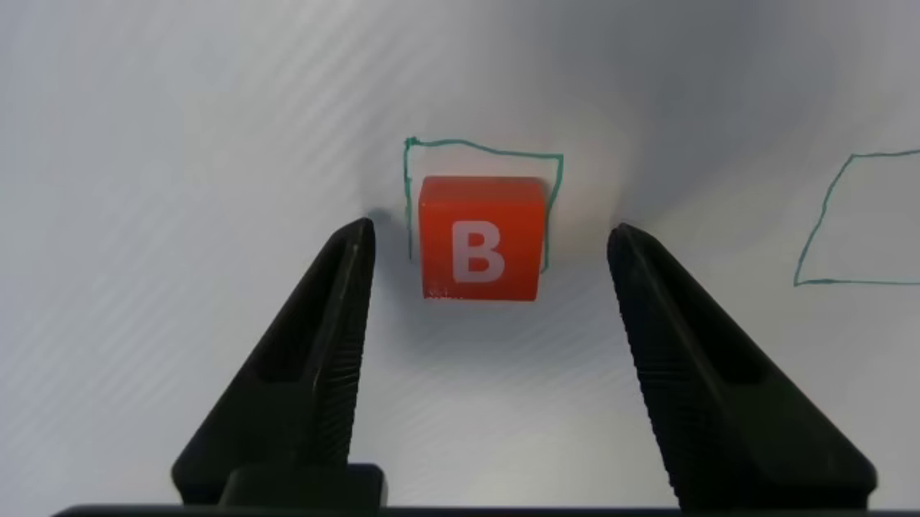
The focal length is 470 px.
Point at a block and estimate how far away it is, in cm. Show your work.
Pixel: (480, 213)
Opposite edges: (420, 238), (542, 238)
Apparent size = 542 - 420 = 122 px
Real size ≈ 3.0 cm
Distance from the camera = focal length × real size / apparent size = 470 × 3.0 / 122 = 11.6 cm
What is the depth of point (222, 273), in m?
0.14
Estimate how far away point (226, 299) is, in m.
0.14
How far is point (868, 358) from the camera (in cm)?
14.6
